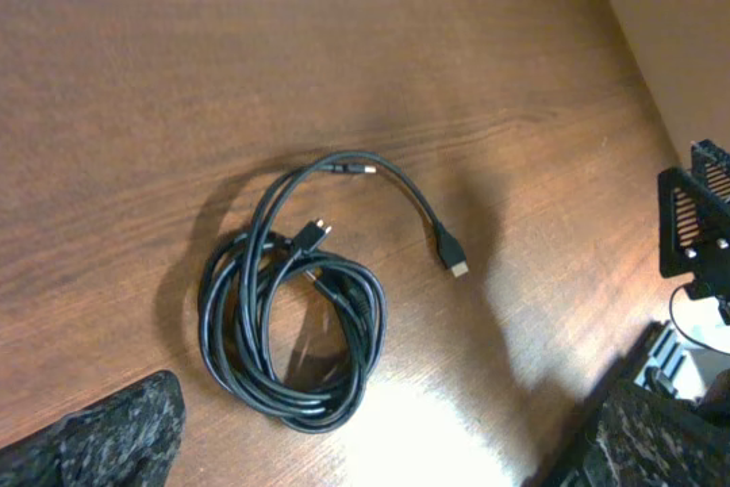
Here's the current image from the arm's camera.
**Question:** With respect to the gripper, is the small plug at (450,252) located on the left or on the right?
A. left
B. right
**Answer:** B

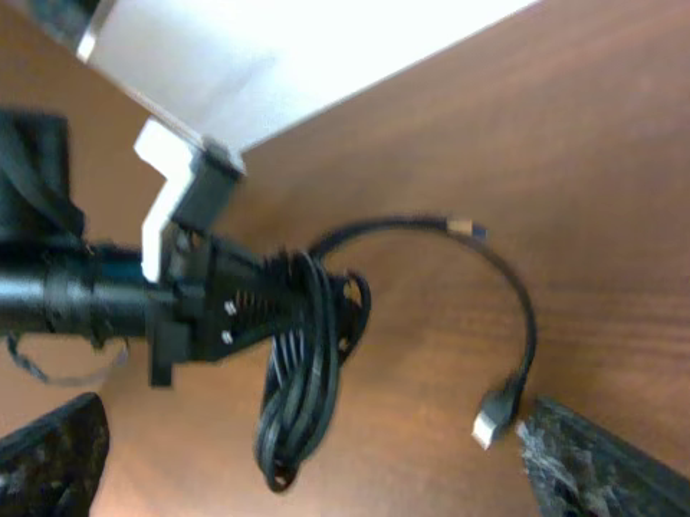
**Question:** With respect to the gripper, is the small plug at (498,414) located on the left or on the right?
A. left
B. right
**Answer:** B

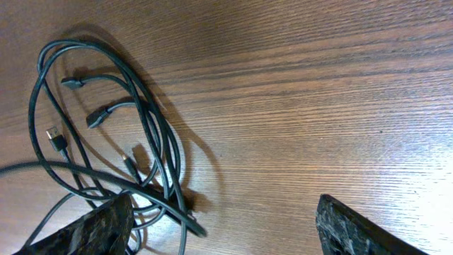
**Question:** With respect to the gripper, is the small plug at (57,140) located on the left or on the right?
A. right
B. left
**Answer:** B

